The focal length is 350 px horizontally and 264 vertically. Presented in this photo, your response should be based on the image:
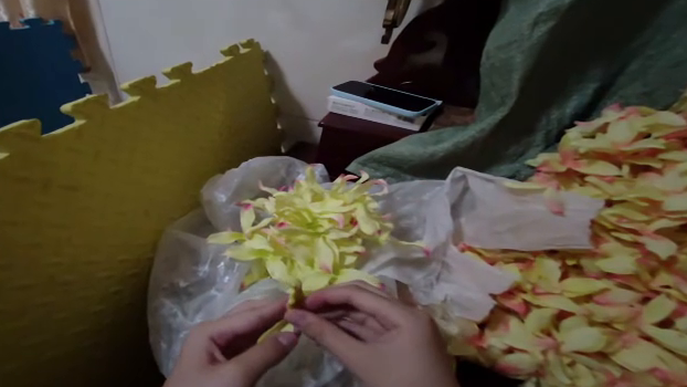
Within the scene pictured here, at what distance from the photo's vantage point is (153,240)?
395mm

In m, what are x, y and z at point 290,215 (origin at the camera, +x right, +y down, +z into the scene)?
(-0.057, 0.031, 0.373)

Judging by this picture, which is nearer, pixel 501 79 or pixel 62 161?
pixel 62 161

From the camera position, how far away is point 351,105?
1.891ft

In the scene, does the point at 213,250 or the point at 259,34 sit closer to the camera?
the point at 213,250

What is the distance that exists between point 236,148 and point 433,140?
30.1 cm

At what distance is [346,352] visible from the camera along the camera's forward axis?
0.823ft

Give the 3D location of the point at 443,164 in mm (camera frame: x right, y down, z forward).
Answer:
(125, -55, 530)

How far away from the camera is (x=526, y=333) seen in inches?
15.82

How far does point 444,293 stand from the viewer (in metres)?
0.429

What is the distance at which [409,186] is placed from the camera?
20.51 inches

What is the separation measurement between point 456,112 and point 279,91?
0.333m

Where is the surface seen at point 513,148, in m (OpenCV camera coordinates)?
(0.206, -0.083, 0.533)

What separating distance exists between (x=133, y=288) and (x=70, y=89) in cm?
74.9

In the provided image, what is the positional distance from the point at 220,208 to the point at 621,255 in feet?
1.267

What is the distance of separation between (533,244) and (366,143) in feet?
1.018

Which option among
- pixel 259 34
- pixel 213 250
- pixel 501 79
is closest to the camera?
pixel 213 250

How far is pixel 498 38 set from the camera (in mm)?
439

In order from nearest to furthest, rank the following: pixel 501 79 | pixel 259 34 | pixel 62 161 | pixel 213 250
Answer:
pixel 62 161, pixel 213 250, pixel 501 79, pixel 259 34

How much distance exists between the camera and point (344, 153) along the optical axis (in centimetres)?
64.2

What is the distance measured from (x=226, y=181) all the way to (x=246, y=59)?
32.2cm

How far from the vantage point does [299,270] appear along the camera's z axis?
383 millimetres
